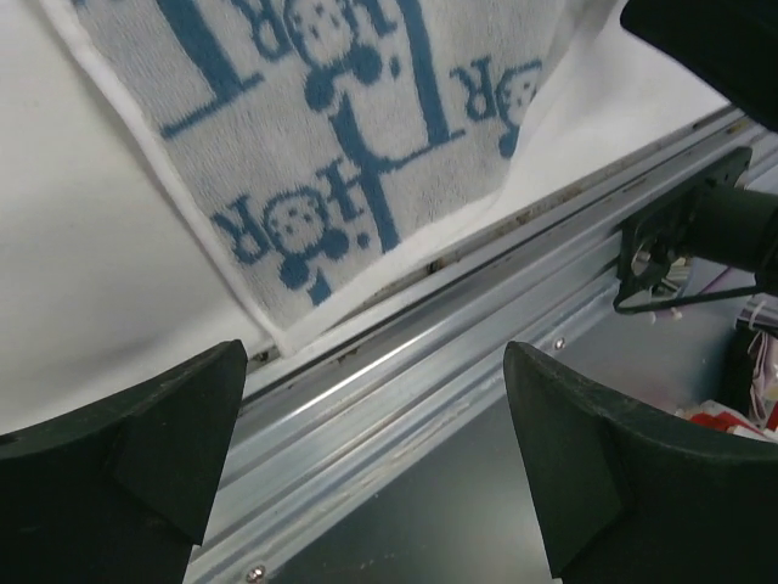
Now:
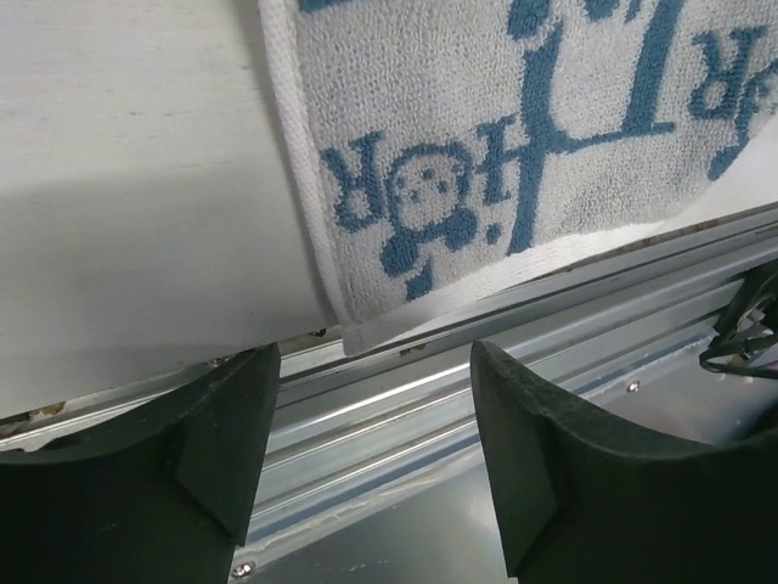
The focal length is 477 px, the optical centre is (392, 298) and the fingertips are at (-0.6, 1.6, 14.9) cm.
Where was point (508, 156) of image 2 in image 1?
[349, 184]
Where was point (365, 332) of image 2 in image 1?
[292, 337]
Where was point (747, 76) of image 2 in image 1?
[492, 87]
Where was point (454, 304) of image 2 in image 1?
[357, 300]
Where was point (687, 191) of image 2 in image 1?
[493, 170]
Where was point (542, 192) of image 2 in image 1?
[390, 202]
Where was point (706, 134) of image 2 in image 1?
[487, 129]
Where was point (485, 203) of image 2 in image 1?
[346, 221]
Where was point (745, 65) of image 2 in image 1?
[489, 81]
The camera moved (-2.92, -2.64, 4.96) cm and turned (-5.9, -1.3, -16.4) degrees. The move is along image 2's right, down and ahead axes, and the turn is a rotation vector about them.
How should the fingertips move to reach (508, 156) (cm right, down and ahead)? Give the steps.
Same point in image 1: (349, 184)
Lens distortion: small
Without the rotation = (349, 184) rotated by (5.9, 1.3, 16.4) degrees = (401, 125)
Parallax in x = 401 - 508 = -107 px
Pixels from centre = 401 - 392 = 9 px
Depth = (focal length * move right - pixels from centre * move ahead) / parallax = (477 * (-2.92) - 9 * 4.96) / (-107) = (-1392.84 - 44.64) / (-107) = -1437.48 / (-107) = 13.4 cm
Right of the camera = (x - centre x) * depth / focal length = (508 - 392) * 13.4 / 477 = 3.3 cm
Down from the camera = (y - centre y) * depth / focal length = (156 - 298) * 13.4 / 477 = -4.0 cm
From the fingertips = (right, down, depth) - fingertips = (3.3, -4.0, 13.4) - (-0.6, 1.6, 14.9) = (3.9, -5.6, -1.5) cm
Between the fingers? no
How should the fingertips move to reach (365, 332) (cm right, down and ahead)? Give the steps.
Same point in image 1: (292, 337)
Lens distortion: small
Without the rotation = (292, 337) rotated by (5.9, 1.3, 16.4) degrees = (303, 260)
Parallax in y = 260 - 332 = -72 px
Pixels from centre = 260 - 298 = -38 px
Depth = (focal length * move down - pixels from centre * move ahead) / parallax = (477 * (-2.64) - (-38) * 4.96) / (-72) = (-1259.28 - (-188.48)) / (-72) = -1070.8 / (-72) = 14.9 cm
Right of the camera = (x - centre x) * depth / focal length = (365 - 392) * 14.9 / 477 = -0.8 cm
Down from the camera = (y - centre y) * depth / focal length = (332 - 298) * 14.9 / 477 = 1.1 cm
From the fingertips = (right, down, depth) - fingertips = (-0.8, 1.1, 14.9) - (-0.6, 1.6, 14.9) = (-0.2, -0.5, 0.0) cm
Between the fingers? yes
